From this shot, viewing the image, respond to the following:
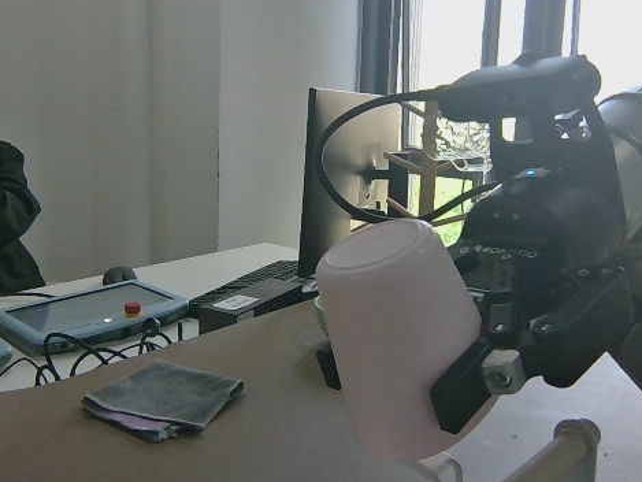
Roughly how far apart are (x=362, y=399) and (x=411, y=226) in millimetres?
78

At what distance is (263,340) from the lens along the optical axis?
869 mm

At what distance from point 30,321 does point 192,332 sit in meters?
0.279

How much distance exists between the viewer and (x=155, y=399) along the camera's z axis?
673 mm

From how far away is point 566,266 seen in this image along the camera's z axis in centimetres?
30.1

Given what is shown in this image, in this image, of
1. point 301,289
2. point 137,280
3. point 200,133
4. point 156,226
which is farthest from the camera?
point 156,226

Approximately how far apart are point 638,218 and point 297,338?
57.3cm

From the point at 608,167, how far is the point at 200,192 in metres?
2.378

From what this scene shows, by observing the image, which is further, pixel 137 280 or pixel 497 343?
pixel 137 280

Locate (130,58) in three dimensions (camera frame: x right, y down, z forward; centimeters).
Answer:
(-78.4, -75.4, 261.0)

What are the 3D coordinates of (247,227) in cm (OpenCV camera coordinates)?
(-31.7, -5.6, 273.3)

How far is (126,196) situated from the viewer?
2.740 metres

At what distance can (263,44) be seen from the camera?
2.644 m

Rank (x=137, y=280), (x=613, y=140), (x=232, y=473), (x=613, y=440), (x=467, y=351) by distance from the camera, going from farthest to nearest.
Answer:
(x=137, y=280) → (x=613, y=440) → (x=232, y=473) → (x=613, y=140) → (x=467, y=351)

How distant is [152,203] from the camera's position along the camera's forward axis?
2.761 m

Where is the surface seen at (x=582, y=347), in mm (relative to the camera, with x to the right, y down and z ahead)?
(106, 43, 258)

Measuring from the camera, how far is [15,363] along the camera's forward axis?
100.1 centimetres

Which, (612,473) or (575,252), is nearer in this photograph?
(575,252)

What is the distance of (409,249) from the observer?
0.263 meters

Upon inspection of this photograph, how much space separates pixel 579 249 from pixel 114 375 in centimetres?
58.9

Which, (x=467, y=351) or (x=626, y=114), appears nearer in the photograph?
(x=467, y=351)

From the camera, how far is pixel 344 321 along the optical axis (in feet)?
0.891

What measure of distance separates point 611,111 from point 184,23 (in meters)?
2.364
